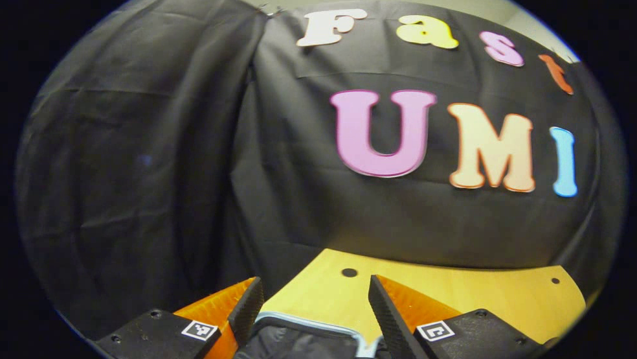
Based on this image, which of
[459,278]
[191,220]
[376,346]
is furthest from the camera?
[191,220]

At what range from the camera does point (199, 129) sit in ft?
2.141

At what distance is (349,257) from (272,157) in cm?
50.1

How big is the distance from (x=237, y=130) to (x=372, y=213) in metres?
0.644

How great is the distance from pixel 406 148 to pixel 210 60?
79.7 cm

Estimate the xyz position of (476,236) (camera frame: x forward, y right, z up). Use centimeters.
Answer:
(53.4, 54.7, -21.0)

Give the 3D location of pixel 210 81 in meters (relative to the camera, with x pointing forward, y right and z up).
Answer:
(0.636, -0.408, 0.433)

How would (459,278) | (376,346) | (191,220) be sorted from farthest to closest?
1. (191,220)
2. (459,278)
3. (376,346)

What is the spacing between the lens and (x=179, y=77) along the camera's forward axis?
1.682ft

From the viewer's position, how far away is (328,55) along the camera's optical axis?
0.621m

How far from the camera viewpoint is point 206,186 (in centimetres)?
72.0

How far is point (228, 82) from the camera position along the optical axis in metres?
0.713

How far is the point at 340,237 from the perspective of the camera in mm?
711

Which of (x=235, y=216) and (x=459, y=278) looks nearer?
(x=459, y=278)

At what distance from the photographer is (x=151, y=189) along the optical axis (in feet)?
1.649

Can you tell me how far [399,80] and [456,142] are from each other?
277 millimetres

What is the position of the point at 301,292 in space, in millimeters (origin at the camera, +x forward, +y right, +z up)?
(465, -45, -333)

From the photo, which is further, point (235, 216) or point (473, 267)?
point (235, 216)

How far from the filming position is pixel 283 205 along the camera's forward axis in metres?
0.772

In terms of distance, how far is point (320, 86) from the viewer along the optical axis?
65.3 centimetres

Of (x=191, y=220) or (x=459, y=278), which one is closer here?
(x=459, y=278)

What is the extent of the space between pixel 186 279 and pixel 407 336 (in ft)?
2.819

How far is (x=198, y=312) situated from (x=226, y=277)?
35.20 inches
